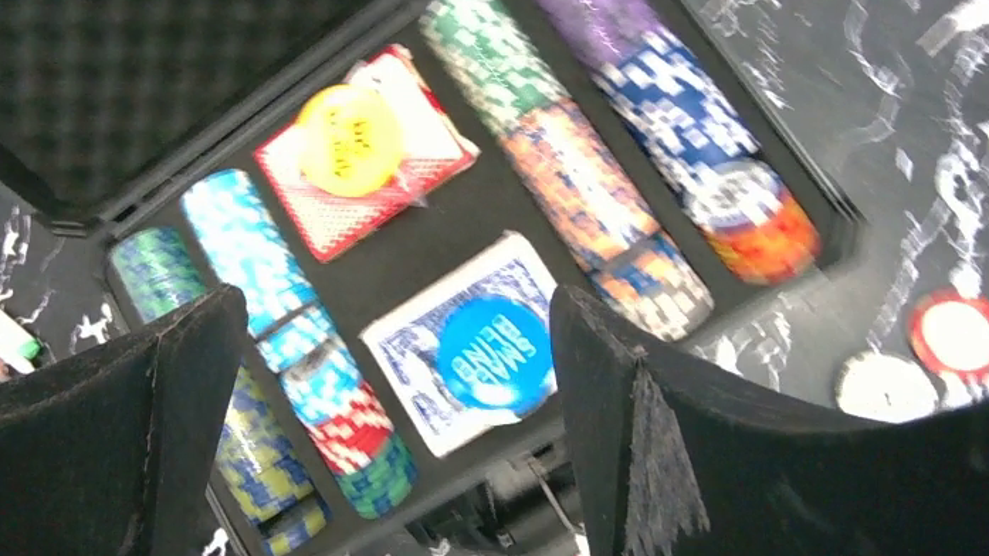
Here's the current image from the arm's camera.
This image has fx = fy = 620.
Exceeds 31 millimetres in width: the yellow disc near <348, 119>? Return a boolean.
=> true
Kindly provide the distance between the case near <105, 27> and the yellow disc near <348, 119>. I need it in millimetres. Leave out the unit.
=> 136
